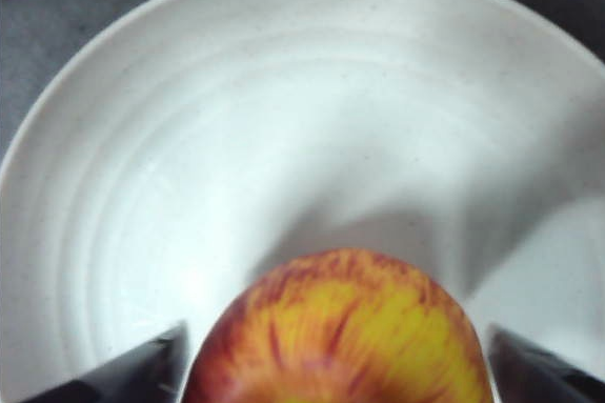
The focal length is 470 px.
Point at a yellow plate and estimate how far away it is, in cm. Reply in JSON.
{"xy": [310, 133], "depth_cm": 13.6}
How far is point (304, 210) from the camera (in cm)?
14.3
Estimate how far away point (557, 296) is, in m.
0.137
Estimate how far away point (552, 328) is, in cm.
13.9
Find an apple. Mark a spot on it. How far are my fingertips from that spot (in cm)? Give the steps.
Where the fingertips would meet: pixel (339, 337), depth ~ 13.4 cm
Apple: pixel (338, 379), depth ~ 8.4 cm
Forward = object depth - fingertip depth = 8.4 - 13.4 = -5.0 cm
Right of the fingertips ~ 0.0 cm
Down from the fingertips ~ -0.2 cm
Distance = sqrt(forward**2 + right**2 + down**2) = sqrt((-5.0)**2 + 0.0**2 + (-0.2)**2) = 5.0 cm
